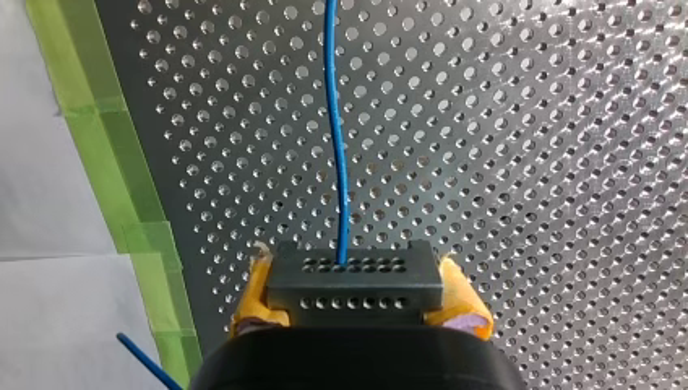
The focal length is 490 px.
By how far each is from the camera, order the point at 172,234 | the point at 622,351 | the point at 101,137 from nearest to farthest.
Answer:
1. the point at 101,137
2. the point at 172,234
3. the point at 622,351

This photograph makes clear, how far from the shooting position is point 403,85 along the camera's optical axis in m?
0.357

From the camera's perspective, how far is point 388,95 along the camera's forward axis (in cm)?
36.0

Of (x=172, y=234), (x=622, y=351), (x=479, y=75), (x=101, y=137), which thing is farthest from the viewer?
(x=622, y=351)

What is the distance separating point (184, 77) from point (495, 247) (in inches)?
10.99

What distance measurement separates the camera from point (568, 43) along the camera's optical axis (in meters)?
0.345

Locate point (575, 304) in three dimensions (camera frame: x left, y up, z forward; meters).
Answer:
(-0.199, -0.083, 0.426)

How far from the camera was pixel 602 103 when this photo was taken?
14.16 inches

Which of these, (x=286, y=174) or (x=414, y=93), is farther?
(x=286, y=174)

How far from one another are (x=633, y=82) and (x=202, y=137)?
1.052ft

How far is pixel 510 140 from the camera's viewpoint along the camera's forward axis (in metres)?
0.372

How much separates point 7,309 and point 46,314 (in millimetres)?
36

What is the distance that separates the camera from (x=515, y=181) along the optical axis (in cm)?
38.5

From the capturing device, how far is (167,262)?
0.419 m

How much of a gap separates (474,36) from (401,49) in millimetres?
51

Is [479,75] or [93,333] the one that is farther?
[93,333]

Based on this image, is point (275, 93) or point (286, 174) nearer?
point (275, 93)

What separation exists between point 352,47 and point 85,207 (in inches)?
9.88

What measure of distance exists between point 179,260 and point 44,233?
113 millimetres

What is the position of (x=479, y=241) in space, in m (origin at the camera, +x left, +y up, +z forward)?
(-0.111, -0.027, 0.406)

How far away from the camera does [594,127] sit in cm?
36.7

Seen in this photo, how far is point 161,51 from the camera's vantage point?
1.155 ft

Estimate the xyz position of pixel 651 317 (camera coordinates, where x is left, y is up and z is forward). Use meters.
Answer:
(-0.268, -0.095, 0.430)
